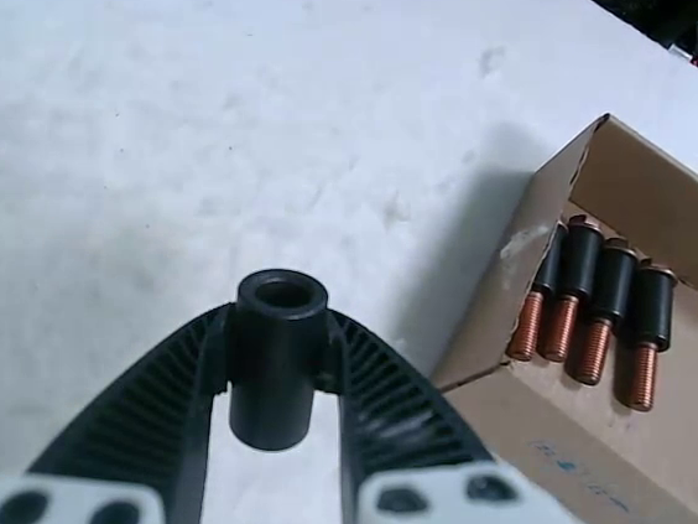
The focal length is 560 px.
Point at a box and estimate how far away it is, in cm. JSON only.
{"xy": [550, 207], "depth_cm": 23.1}
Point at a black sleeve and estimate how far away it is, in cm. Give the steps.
Location: (275, 369)
Opposite edges: (280, 269), (288, 448)
Size in pixels = sqrt((288 - 280)**2 + (448 - 269)**2) = 179 px
True size ~ 4.2 cm
Depth = focal length * true size / size in pixels = 560 * 4.2 / 179 = 13.1 cm
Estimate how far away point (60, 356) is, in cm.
19.2
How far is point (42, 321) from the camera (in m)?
0.196
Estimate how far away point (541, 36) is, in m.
0.350
